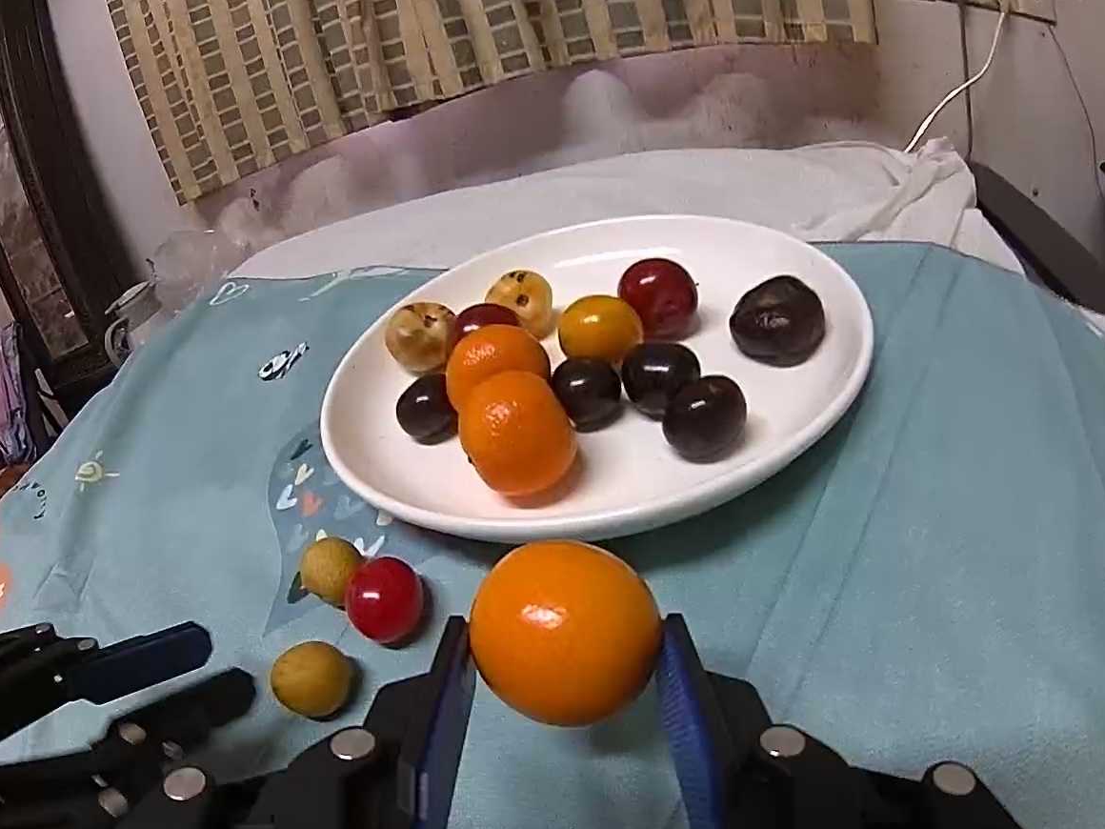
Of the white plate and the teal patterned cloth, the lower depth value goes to the teal patterned cloth.
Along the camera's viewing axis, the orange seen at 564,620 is 11cm out.
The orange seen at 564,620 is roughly 4cm across.
